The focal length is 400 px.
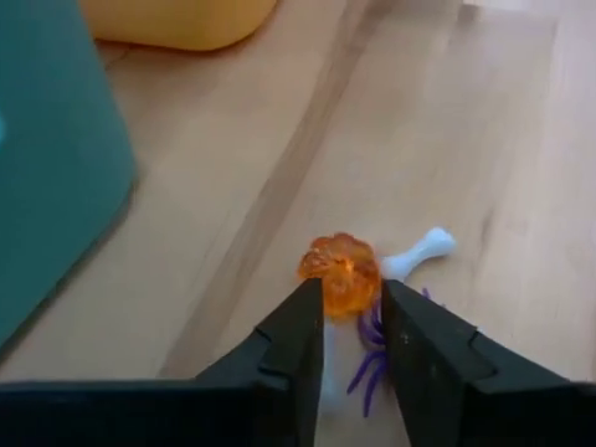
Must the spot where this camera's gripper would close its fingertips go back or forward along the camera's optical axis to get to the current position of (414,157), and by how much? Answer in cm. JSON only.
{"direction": "forward", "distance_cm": 3.4}

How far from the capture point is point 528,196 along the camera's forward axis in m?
0.13

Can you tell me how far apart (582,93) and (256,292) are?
14.6 centimetres

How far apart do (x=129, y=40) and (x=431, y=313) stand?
0.18 meters

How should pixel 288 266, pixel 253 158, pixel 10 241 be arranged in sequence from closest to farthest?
pixel 10 241 < pixel 288 266 < pixel 253 158

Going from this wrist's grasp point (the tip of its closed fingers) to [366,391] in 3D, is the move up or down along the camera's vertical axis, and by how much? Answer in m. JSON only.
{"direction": "down", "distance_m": 0.024}

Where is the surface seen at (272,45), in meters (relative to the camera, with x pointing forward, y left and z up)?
(0.186, 0.011, 0.082)

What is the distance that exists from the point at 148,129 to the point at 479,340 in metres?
0.14

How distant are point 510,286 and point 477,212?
0.03m

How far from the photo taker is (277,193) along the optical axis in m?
0.14

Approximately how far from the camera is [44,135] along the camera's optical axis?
9.9cm

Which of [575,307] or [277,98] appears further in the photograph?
[277,98]

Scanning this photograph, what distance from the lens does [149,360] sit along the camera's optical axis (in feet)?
0.38

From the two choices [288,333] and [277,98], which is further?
[277,98]

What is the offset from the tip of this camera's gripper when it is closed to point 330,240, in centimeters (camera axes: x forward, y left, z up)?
(1.8, 0.5, 1.5)

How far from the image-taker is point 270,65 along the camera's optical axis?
7.02 inches

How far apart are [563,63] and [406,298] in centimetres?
13.9

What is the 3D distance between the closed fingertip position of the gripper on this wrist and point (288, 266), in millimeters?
26

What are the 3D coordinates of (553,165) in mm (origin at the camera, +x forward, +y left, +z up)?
(134, -88, 20)

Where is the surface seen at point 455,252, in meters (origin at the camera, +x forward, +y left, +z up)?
(0.122, -0.049, -0.009)

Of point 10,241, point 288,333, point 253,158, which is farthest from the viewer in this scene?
point 253,158

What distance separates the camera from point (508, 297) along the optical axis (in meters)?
0.11

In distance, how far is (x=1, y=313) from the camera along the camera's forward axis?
0.359 ft

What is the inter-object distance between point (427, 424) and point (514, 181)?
0.09 metres

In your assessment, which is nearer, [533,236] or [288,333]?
[288,333]

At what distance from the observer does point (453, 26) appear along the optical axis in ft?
0.59

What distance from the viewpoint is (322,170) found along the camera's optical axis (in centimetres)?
14.4
